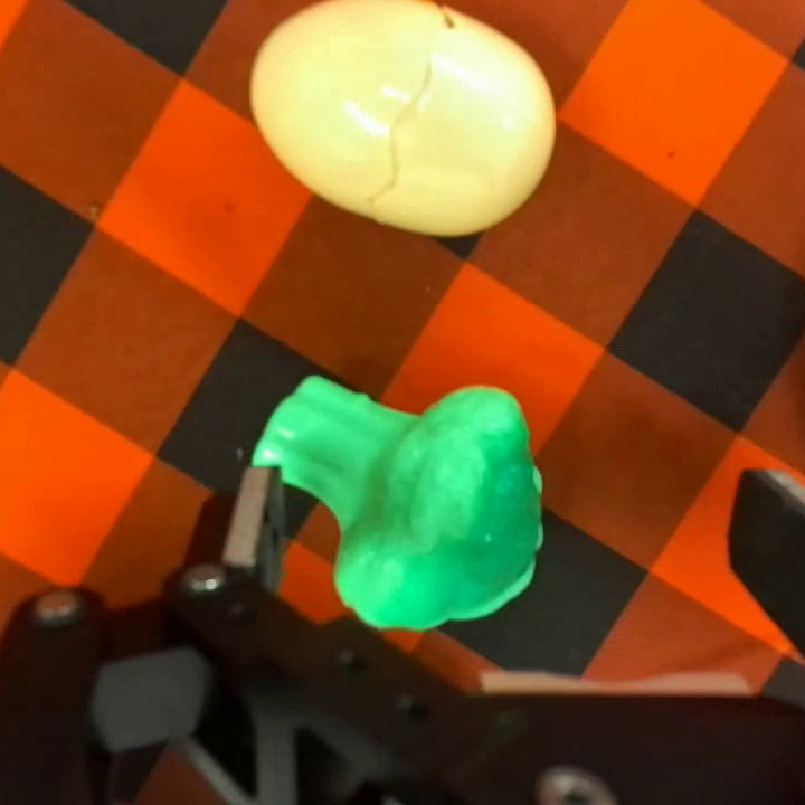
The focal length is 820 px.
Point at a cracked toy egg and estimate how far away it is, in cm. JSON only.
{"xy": [405, 110], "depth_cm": 15.6}
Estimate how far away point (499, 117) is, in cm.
15.9
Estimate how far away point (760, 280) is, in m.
0.202
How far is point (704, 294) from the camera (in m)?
0.202
